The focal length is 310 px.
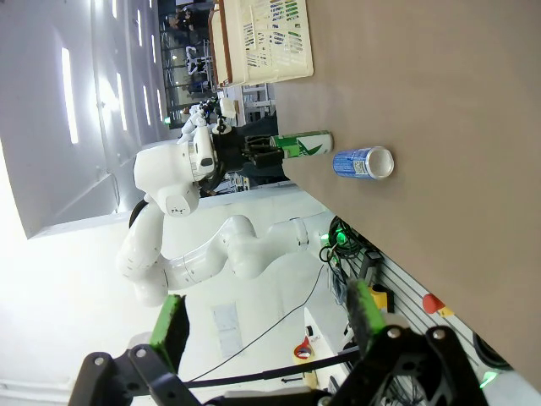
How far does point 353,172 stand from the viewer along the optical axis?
0.492 metres

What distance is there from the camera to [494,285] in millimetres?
280

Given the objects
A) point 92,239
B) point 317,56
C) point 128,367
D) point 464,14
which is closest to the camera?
point 128,367

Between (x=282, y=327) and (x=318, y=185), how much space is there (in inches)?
71.64

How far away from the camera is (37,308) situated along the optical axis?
182.9cm

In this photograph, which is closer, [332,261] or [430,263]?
[430,263]

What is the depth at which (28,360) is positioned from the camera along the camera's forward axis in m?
1.938

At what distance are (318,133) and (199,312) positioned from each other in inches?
73.55

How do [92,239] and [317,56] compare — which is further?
[92,239]

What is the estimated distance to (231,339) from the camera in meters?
2.293

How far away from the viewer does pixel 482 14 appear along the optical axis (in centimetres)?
21.4

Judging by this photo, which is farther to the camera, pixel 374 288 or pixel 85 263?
pixel 85 263

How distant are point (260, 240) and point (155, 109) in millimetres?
5618

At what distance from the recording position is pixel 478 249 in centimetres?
30.4

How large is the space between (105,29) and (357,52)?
4587mm

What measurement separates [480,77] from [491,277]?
225 mm

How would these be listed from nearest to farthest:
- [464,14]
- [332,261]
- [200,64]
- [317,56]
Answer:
[464,14], [317,56], [332,261], [200,64]

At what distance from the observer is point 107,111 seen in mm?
3649

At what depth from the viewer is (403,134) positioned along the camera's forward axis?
414 millimetres

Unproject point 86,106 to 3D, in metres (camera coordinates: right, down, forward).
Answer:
(-2.158, -1.211, 2.998)

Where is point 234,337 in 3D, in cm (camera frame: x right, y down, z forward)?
(-28.5, 103.4, 229.5)

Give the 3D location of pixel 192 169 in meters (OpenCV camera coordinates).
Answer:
(-0.153, -0.078, 0.583)

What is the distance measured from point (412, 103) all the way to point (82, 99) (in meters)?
3.618
